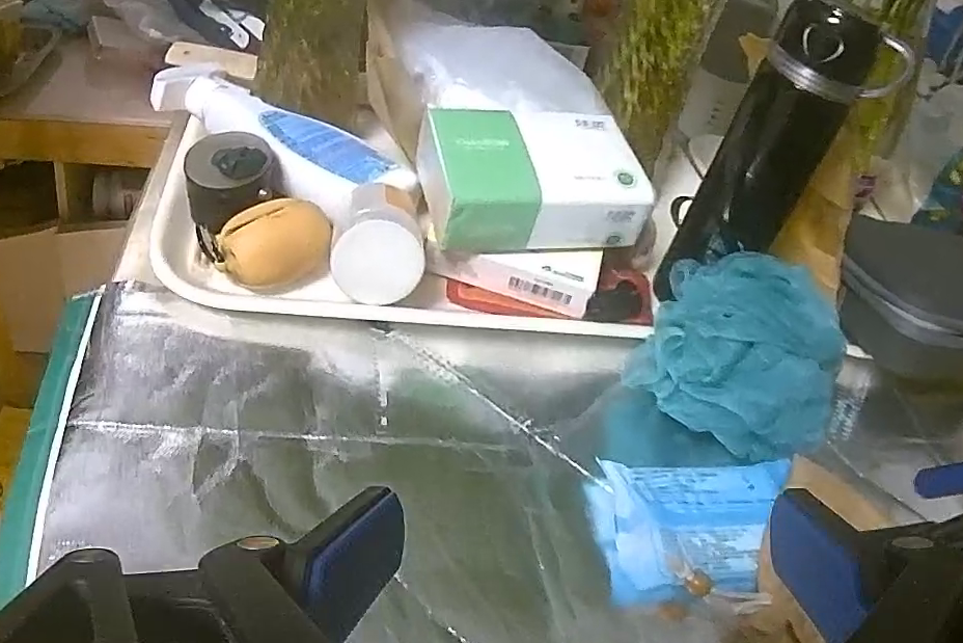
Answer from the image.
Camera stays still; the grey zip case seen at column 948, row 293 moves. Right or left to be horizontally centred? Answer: Left.
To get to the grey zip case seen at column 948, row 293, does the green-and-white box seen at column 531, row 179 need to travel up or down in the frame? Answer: Down.
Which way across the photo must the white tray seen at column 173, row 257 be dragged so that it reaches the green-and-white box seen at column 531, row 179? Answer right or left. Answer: Right.
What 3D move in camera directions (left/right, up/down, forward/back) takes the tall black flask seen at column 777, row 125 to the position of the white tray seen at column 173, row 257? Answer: Left 35.3 centimetres, down 8.0 centimetres, back 4.2 centimetres.
